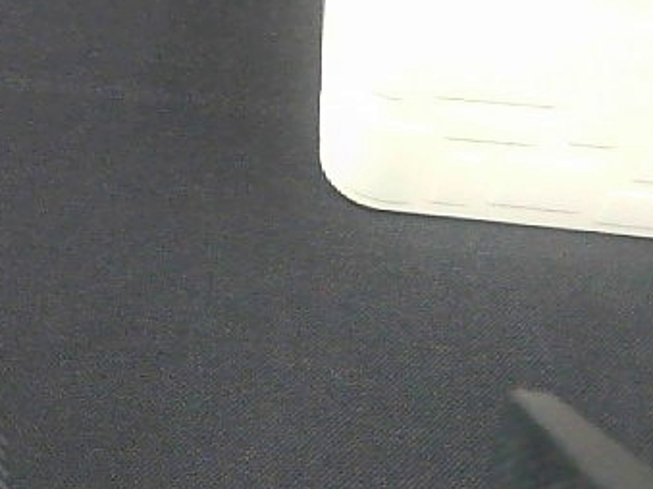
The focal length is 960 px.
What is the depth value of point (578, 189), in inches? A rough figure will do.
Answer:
17
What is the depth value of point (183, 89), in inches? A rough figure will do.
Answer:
19
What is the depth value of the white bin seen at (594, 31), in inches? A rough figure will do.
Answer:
14
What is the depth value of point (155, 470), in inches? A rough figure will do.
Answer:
14
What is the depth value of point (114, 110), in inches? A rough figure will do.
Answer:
19
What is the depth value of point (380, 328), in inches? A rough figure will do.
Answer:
16
